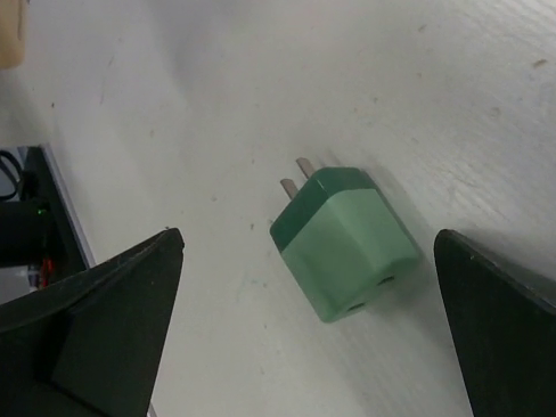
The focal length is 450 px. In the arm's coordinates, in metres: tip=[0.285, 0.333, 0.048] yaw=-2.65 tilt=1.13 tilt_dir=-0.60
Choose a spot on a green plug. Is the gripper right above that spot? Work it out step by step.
Green plug: at (344, 247)
Where the gripper would land: (329, 239)
Error right in the picture ≈ 0.007 m
Error up in the picture ≈ -0.002 m
Picture right, in the arm's axes = (cos(yaw), sin(yaw)) = (cos(-2.65), sin(-2.65)) = (-0.882, -0.472)
Picture up, in the arm's axes = (-sin(yaw), cos(yaw)) = (0.472, -0.882)
Move = error right × picture right + error up × picture up = 0.007 × (-0.882, -0.472) + (-0.002) × (0.472, -0.882) = (-0.007, -0.002) m
New position = tip + move = (0.285, 0.333) + (-0.007, -0.002) = (0.278, 0.331) m
Distance to move = √((-0.007)² + (-0.002)²) = 0.007 m
Lined up (within 0.02 m)? 0.007 < 0.02, so yes
